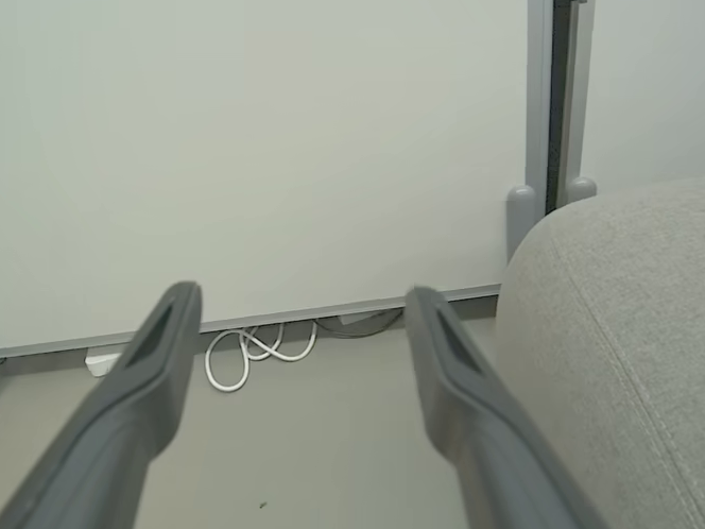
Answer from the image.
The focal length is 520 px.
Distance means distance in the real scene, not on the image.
Prompt: Between the spot at <414, 150> and the spot at <100, 490>, how far is it?
Response: 688 mm.

Prompt: Between the spot at <634, 92> and the spot at <657, 444>, how far is it?
Response: 558 mm.

Prompt: Between the spot at <621, 109> and the spot at <564, 384>, how far is it?
Response: 490 mm.

Prompt: depth check: the spot at <270, 382> vs the spot at <657, 444>, which is farther
Response: The spot at <270, 382>.

